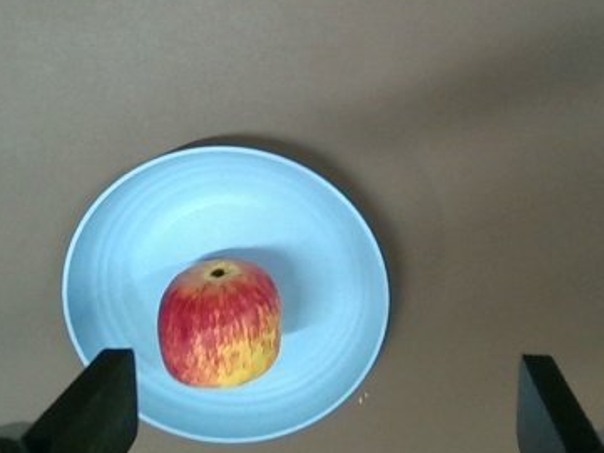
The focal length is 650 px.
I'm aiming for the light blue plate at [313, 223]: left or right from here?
left
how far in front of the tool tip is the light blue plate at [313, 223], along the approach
approximately 0.243m
